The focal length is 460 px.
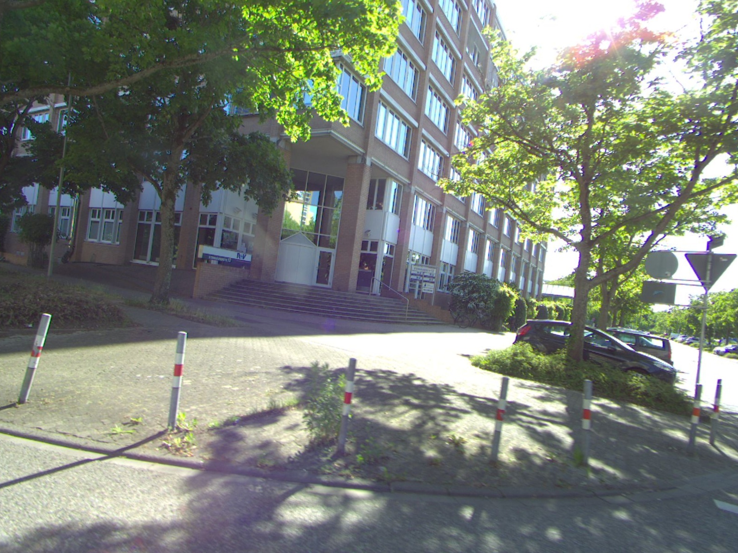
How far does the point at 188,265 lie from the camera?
24.1 metres

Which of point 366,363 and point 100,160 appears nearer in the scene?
point 366,363

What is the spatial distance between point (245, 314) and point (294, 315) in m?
2.44

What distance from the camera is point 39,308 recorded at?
24.1 feet

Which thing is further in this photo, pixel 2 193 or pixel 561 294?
pixel 561 294

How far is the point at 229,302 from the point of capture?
17.8m

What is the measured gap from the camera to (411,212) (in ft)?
90.7

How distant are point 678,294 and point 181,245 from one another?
72.3 feet

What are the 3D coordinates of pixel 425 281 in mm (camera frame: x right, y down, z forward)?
(3128, 279, 25529)

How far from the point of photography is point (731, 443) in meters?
7.26

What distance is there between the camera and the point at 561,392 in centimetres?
920

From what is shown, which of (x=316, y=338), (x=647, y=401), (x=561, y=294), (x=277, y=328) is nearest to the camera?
(x=647, y=401)

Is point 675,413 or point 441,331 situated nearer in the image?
point 675,413

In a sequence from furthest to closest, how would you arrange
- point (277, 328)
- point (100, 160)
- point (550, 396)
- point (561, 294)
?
point (561, 294) > point (100, 160) > point (277, 328) > point (550, 396)

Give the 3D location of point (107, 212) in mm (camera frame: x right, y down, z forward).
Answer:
(-17167, -4037, 29291)

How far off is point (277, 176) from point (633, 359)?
10926mm

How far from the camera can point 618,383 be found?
9876 millimetres

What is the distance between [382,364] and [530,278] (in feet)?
196

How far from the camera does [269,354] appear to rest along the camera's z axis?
8.04m

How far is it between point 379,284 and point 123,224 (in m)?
15.7

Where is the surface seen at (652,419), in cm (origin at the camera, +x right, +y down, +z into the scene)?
(498, 241, 813)

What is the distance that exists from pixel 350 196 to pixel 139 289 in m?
10.5

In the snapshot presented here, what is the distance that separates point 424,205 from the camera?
1218 inches
